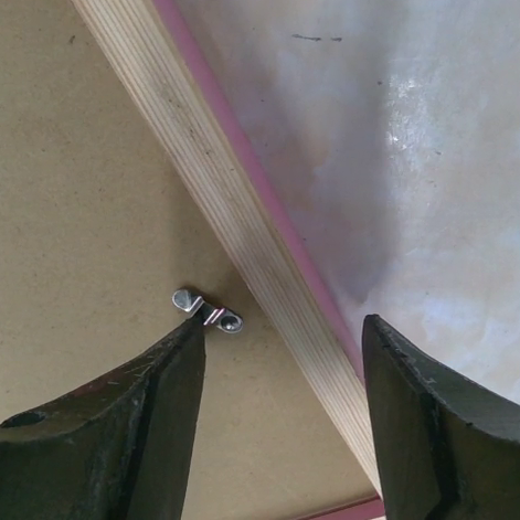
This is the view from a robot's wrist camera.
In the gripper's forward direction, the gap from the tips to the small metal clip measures 0.2 in.
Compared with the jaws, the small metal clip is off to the left.
